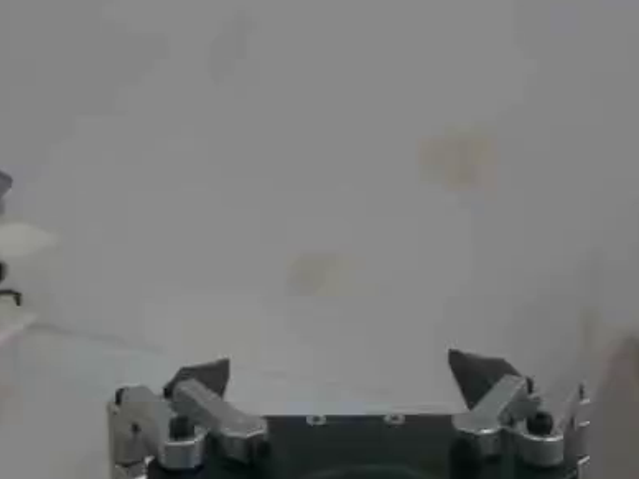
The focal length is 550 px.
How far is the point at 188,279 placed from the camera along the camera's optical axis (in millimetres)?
663

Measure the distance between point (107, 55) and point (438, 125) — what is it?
0.39 meters

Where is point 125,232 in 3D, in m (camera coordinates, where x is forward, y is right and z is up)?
(0.653, -0.232, 0.008)

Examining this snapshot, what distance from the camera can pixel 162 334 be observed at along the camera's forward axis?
674 millimetres

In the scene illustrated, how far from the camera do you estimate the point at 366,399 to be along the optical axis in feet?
2.21

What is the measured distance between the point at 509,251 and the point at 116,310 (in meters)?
0.49

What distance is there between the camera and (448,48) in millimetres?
625

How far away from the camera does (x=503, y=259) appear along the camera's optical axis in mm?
666

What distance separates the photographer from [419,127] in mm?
637

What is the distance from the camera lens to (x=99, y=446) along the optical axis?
1.552 ft

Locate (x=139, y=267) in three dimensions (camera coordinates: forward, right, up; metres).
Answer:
(0.660, -0.219, -0.034)

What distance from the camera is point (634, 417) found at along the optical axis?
70.8cm

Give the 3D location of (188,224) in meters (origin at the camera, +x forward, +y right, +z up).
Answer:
(0.652, -0.156, 0.018)

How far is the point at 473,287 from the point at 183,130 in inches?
15.56

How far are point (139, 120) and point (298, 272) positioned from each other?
258 millimetres

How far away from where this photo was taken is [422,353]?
684 millimetres

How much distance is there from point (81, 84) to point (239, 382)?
0.39 meters

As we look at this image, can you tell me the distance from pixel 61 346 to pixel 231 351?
200 mm
